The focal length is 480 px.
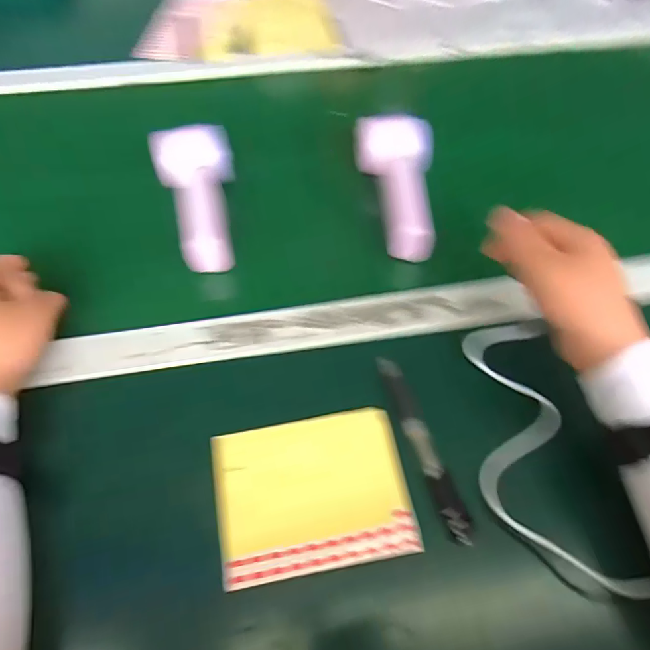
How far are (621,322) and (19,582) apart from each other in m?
0.391

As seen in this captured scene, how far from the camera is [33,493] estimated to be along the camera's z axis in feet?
1.105

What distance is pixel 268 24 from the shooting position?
2.321 ft

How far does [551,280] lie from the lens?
311mm

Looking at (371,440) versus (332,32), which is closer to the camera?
(371,440)

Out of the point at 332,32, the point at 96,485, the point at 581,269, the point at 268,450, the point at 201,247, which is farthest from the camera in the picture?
the point at 332,32

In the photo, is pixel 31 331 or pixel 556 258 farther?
pixel 31 331

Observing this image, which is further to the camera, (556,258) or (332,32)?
(332,32)

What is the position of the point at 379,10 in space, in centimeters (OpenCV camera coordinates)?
(8.3, -47.8, 73.4)

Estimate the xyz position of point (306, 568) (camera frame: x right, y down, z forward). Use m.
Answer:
(-0.012, 0.153, 0.302)

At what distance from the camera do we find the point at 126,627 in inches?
13.91

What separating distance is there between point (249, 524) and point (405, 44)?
696 millimetres

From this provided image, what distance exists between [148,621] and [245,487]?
0.142 m

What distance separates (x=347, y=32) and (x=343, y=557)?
70.6cm

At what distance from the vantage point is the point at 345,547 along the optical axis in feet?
1.012

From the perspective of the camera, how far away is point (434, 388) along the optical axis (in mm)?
475

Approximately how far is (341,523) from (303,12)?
0.715 metres

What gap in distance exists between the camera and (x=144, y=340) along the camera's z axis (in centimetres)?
39.6

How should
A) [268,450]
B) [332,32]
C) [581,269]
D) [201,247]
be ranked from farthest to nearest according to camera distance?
1. [332,32]
2. [201,247]
3. [268,450]
4. [581,269]

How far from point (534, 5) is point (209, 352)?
2.410ft

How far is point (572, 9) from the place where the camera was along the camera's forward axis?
734 millimetres

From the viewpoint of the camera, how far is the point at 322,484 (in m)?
0.332

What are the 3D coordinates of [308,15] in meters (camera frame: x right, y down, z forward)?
(-0.024, -0.456, 0.711)
